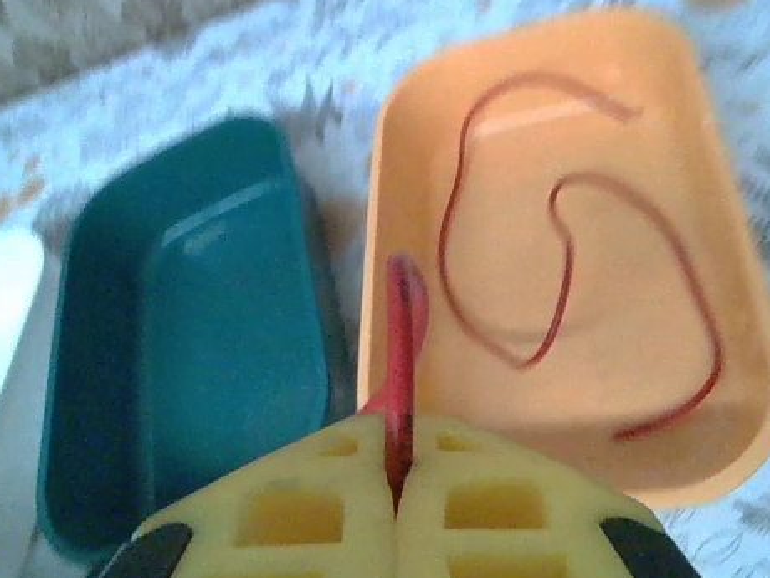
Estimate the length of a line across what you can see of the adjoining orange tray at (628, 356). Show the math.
True size ≈ 16.8 cm
Edges: (366, 240), (762, 266)
Size in the image = √((762 − 366)² + (266 − 240)²) = 397 px
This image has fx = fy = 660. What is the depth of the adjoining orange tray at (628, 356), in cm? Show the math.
Depth = focal length × true size / size in the image = 660 × 16.8 / 397 = 27.9 cm
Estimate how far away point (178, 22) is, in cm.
63.9
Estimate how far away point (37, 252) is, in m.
0.425
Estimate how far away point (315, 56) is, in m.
0.526
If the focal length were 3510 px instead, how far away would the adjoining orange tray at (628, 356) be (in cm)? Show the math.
Depth = focal length × true size / size in the image = 3510 × 16.8 / 397 = 148.5 cm
